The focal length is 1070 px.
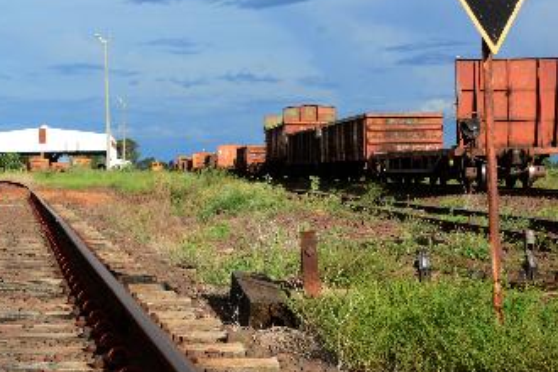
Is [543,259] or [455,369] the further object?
[543,259]

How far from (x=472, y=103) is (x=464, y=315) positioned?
1826cm

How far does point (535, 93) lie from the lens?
992 inches

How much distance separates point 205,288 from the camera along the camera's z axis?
9.08 metres

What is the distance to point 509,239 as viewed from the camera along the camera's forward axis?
1304 cm

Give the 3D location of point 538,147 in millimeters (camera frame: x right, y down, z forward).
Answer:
(5857, -863, 24896)

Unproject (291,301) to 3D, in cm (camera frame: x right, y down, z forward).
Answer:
(8, 78, 725)

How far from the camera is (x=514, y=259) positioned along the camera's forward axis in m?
11.2

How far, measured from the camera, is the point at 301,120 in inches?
1666

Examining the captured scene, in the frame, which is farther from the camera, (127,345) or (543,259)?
(543,259)

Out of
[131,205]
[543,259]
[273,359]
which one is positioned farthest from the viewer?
[131,205]

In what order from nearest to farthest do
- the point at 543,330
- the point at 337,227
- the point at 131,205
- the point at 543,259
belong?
the point at 543,330
the point at 543,259
the point at 337,227
the point at 131,205

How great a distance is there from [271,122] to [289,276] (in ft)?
134

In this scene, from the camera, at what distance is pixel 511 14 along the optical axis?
6.70m

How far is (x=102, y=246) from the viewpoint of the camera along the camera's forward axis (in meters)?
11.5

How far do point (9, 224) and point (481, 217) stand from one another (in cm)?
742

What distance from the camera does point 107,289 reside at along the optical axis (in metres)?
7.16

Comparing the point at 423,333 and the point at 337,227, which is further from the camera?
the point at 337,227

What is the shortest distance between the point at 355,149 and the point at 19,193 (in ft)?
37.7

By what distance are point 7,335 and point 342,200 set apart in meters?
15.8

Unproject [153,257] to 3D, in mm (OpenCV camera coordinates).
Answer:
(-1380, 789, 11685)

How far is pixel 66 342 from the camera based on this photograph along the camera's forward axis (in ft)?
20.3

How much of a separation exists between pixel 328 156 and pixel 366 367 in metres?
28.1
